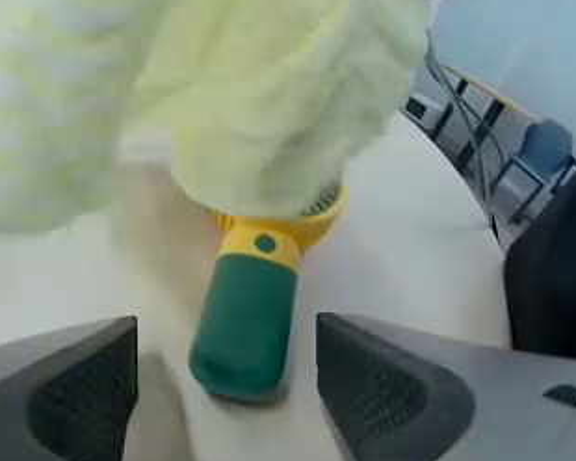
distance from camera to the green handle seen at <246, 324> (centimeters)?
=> 10.4 centimeters from the camera.
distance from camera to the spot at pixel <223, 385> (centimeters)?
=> 9.8 centimeters from the camera.
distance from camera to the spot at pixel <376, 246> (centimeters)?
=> 20.9 centimeters from the camera.
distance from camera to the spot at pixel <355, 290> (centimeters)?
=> 17.6 centimeters from the camera.
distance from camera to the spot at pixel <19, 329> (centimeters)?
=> 8.9 centimeters from the camera.
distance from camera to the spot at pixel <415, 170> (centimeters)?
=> 32.2 centimeters from the camera.
